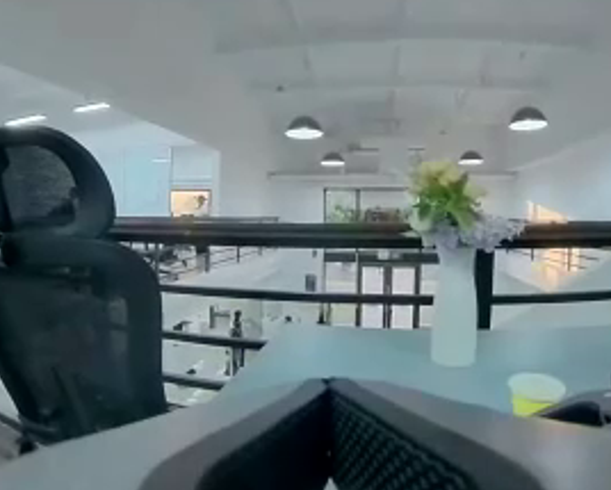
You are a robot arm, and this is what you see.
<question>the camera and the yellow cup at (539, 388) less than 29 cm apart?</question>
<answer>nope</answer>
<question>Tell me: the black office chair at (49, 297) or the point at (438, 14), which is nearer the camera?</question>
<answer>In the depth comparison of the black office chair at (49, 297) and the point at (438, 14), the closer one is the black office chair at (49, 297).</answer>
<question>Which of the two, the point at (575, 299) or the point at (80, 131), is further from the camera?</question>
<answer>Depth comparison of the point at (575, 299) and the point at (80, 131): the farther is the point at (80, 131).</answer>
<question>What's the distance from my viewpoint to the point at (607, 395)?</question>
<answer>Along the camera's viewing axis, the point at (607, 395) is 23 cm out.</answer>
